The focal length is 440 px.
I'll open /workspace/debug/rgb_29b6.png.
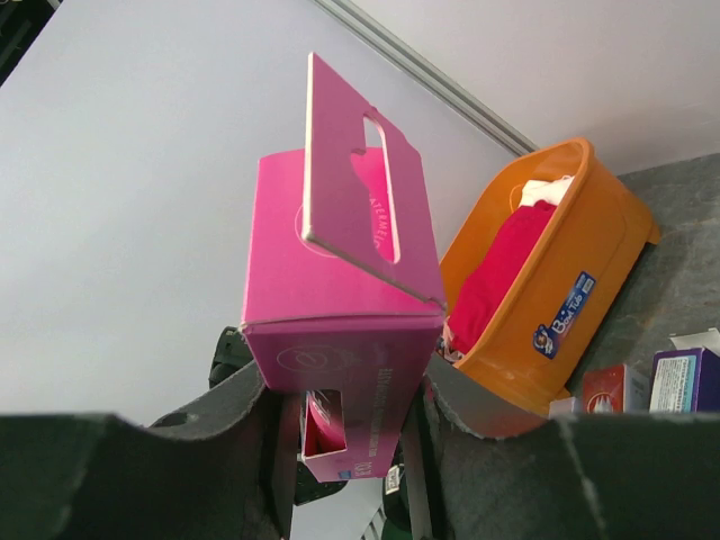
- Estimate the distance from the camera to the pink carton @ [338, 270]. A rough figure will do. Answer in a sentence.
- The pink carton @ [338, 270] sits about 7 centimetres away.
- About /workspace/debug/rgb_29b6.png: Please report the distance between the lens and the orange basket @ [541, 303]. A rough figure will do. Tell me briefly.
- Around 55 centimetres.
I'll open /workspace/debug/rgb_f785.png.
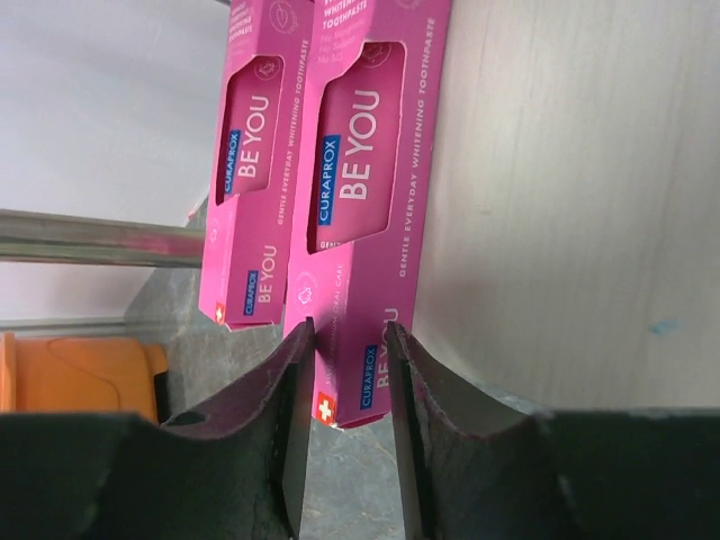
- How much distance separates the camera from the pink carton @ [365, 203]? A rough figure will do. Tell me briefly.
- 15 centimetres, roughly.
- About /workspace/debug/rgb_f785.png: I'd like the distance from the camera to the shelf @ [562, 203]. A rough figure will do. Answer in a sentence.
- That's 12 centimetres.
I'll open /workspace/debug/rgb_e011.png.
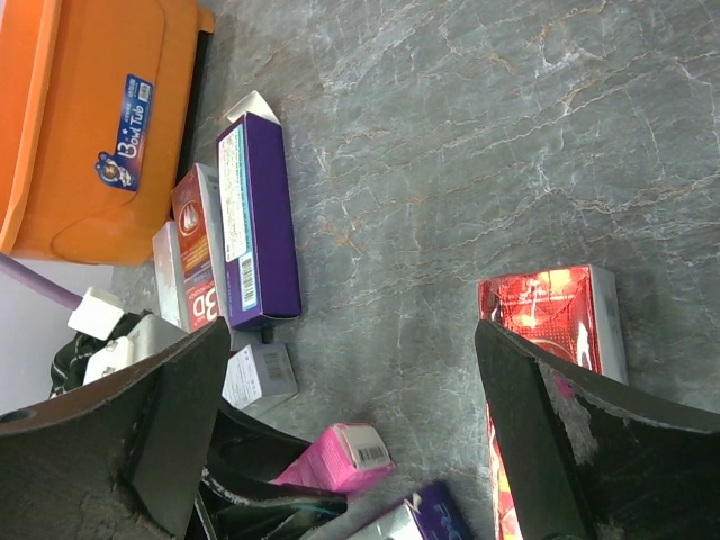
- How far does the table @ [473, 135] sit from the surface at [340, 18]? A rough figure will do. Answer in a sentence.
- I'd say 19 centimetres.
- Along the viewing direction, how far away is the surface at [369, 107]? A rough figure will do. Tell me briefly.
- 34 centimetres or so.
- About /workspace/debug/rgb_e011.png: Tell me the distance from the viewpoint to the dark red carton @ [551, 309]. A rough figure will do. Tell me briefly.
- Close to 20 centimetres.
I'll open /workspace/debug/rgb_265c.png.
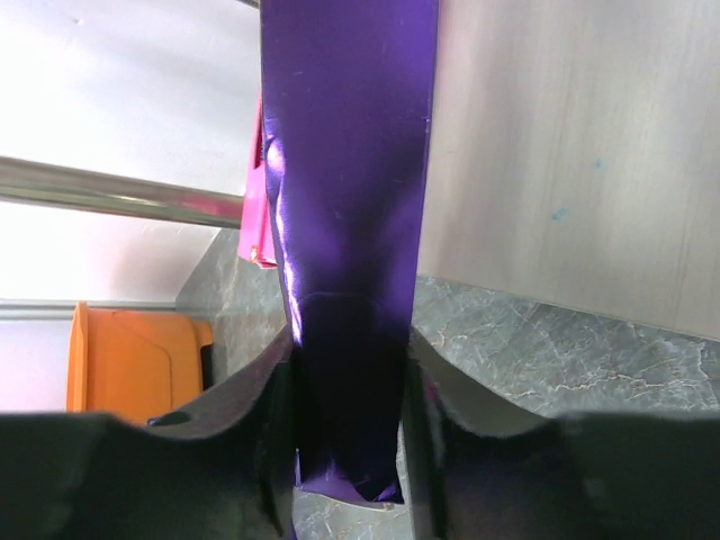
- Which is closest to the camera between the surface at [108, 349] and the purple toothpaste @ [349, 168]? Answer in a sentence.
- It's the purple toothpaste @ [349, 168].
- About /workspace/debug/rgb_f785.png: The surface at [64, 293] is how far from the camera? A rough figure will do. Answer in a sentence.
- That's 65 centimetres.
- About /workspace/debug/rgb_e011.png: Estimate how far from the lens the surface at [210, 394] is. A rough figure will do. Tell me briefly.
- About 13 centimetres from the camera.
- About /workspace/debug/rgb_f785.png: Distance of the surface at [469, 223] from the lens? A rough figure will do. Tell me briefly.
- About 14 centimetres from the camera.
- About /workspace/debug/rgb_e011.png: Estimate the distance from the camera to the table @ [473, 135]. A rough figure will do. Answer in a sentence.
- The camera is 28 centimetres from the table @ [473, 135].
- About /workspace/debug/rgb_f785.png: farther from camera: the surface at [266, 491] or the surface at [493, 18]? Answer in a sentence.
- That's the surface at [493, 18].
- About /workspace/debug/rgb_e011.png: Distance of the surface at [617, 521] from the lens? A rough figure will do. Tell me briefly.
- Roughly 7 centimetres from the viewpoint.
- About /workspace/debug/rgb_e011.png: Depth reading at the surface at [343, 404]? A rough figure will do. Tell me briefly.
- Roughly 32 centimetres.
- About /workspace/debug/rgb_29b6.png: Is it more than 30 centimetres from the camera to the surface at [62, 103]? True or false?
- true
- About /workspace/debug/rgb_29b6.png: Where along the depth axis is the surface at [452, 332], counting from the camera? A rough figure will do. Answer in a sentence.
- Its depth is about 73 centimetres.
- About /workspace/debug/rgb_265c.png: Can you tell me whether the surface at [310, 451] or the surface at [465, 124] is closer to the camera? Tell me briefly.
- Should be the surface at [310, 451].
